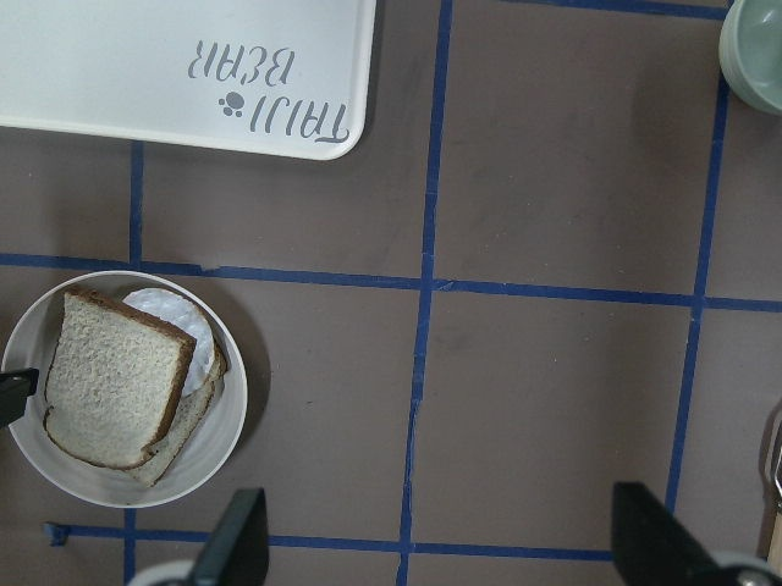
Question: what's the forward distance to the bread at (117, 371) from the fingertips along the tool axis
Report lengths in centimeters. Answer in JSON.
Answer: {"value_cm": 28.0}

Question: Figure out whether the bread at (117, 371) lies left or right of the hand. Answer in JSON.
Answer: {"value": "left"}

